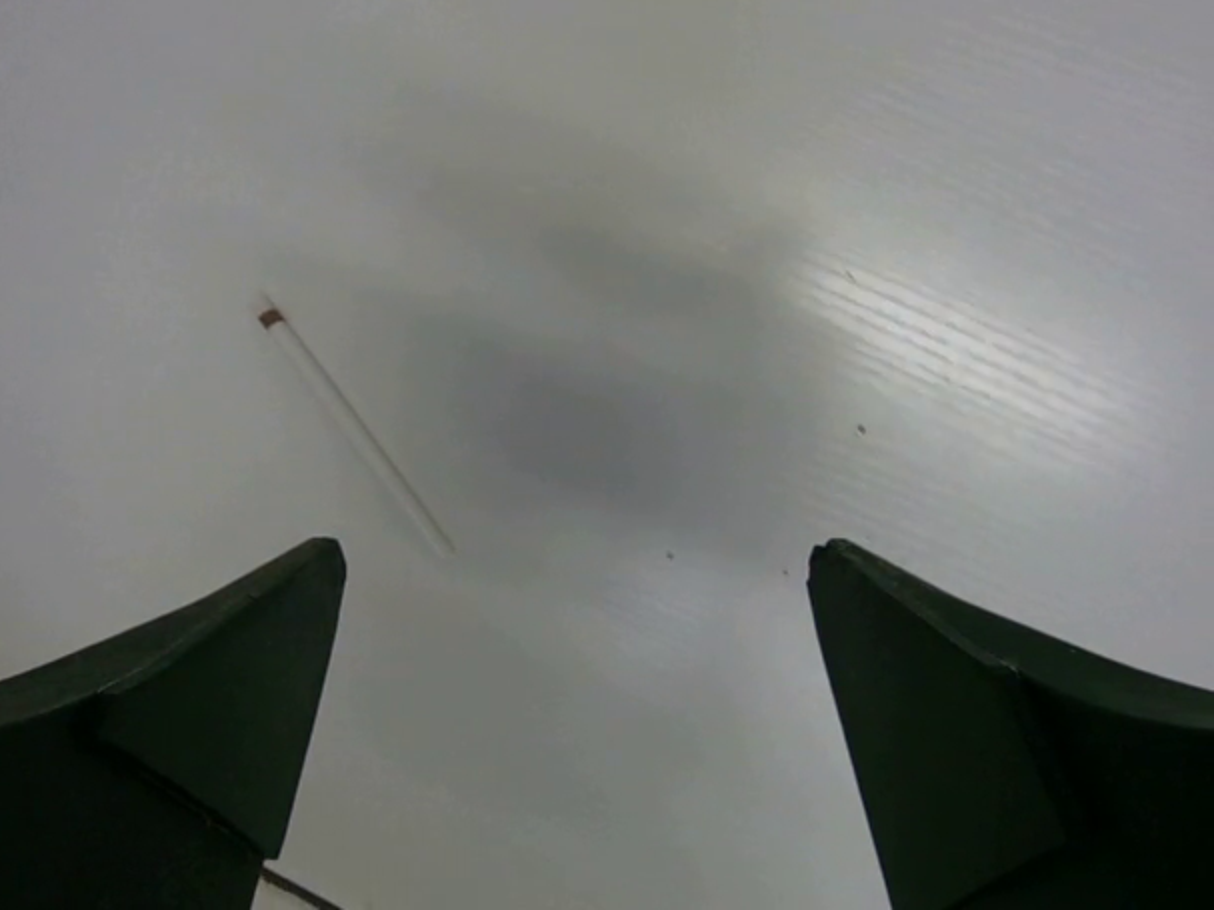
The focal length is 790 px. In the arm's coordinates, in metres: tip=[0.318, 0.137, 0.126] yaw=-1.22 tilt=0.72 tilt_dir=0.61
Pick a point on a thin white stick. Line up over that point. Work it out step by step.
Thin white stick: at (275, 321)
Spot straight below the gripper: (663, 434)
Offset right in the image: about -0.152 m
Offset up in the image: about 0.042 m
Image right, in the arm's axes = (cos(yaw), sin(yaw)) = (cos(-1.22), sin(-1.22)) = (0.344, -0.939)
Image up, in the arm's axes = (-sin(yaw), cos(yaw)) = (0.939, 0.344)
Move = offset right * image right + offset up * image up = -0.152 * (0.344, -0.939) + 0.042 * (0.939, 0.344) = (-0.013, 0.157) m
New position = tip + move = (0.318, 0.137) + (-0.013, 0.157) = (0.305, 0.294) m
Distance to move = sqrt((-0.013)^2 + 0.157^2) = 0.158 m
Lined up before moving (within 0.02 m)? 0.158 >= 0.02, so no
